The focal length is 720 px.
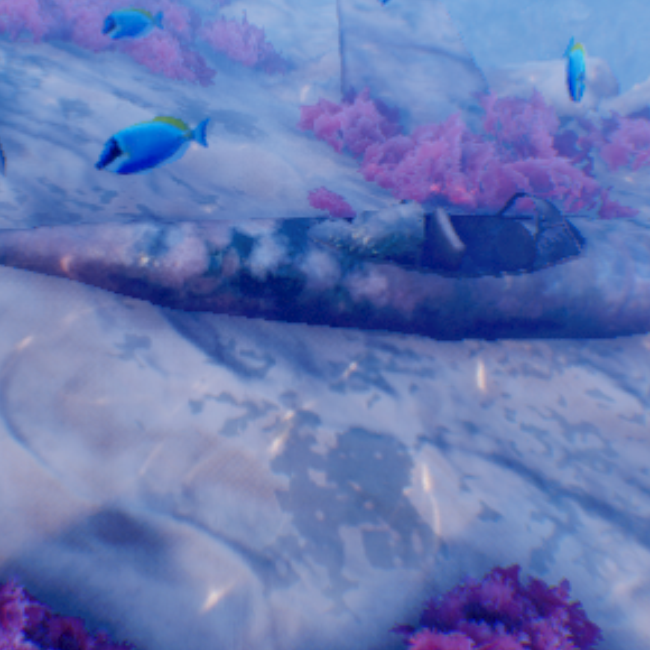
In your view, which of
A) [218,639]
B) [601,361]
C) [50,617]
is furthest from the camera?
[601,361]

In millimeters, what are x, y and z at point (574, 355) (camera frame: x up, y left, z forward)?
(-203, -2213, 6890)

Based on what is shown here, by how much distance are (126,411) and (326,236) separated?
2.18 m

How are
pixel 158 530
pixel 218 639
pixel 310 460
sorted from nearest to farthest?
1. pixel 218 639
2. pixel 158 530
3. pixel 310 460

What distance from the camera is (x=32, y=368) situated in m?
4.79

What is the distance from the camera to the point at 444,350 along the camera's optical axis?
21.3ft

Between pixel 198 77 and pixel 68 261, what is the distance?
17.8 feet

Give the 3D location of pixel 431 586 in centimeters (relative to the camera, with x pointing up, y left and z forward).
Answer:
(-157, -62, 488)

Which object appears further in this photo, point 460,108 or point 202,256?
point 460,108

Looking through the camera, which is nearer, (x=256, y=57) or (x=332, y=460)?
(x=332, y=460)

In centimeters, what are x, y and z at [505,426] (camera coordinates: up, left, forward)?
(-74, -138, 606)

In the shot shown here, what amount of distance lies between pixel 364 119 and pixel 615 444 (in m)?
4.57

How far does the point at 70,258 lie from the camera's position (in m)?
5.37

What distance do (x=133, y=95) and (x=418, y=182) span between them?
359cm

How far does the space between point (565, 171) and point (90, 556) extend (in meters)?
6.69

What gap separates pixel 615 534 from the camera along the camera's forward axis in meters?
5.62

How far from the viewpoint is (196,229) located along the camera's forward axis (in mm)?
5696

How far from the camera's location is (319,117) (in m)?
8.67

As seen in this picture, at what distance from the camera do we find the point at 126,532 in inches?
175

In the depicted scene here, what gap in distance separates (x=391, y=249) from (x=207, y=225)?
1557 millimetres

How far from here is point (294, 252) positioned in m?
5.89

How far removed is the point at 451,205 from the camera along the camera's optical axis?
27.6ft

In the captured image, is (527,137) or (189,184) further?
(527,137)
